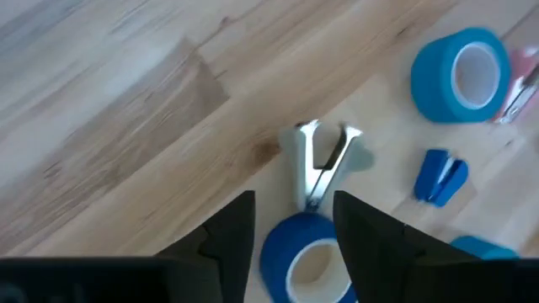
The silver staple remover located at <309, 178> within 0.025 m of the fingers' ends? Yes or no?
Answer:
no
